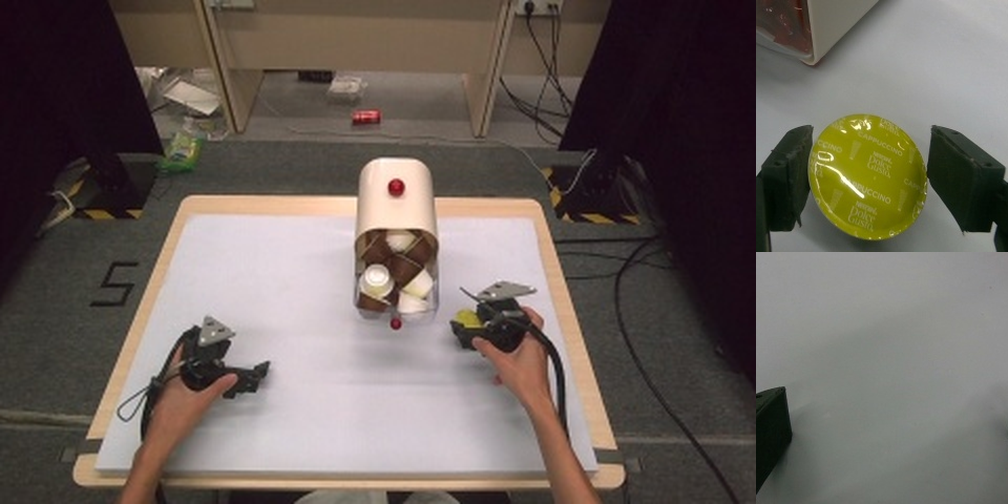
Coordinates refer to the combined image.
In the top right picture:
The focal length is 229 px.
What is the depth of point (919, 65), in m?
0.175
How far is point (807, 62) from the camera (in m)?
0.149
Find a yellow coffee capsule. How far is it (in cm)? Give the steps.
Pixel: (867, 175)
Endpoints: (809, 177), (926, 177)
Size in the image = 926 - 809 = 117 px
Actual size ≈ 4.7 cm
Distance from the camera = focal length * actual size / size in the image = 229 * 4.7 / 117 = 9.2 cm
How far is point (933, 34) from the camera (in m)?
0.193
